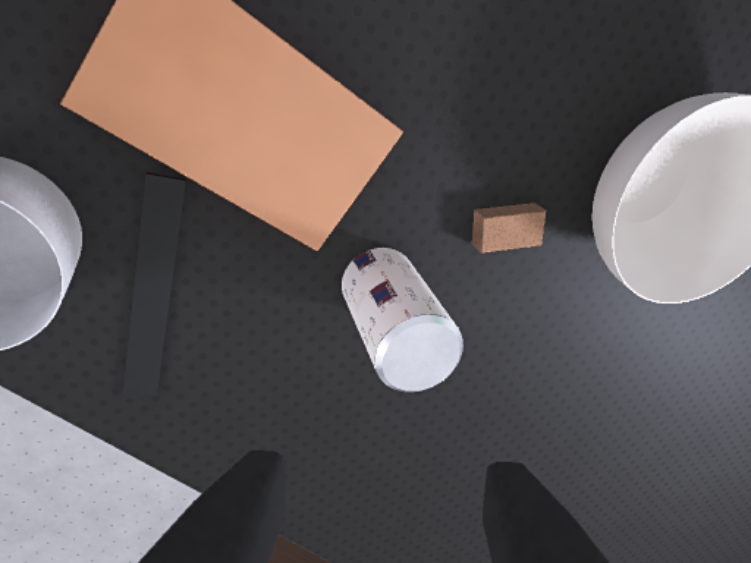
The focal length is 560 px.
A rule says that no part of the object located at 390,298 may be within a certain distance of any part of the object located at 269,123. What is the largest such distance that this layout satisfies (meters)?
0.038
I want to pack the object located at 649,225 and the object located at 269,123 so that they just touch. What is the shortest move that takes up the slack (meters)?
0.172
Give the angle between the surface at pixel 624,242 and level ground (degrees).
38
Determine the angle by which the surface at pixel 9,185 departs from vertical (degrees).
1
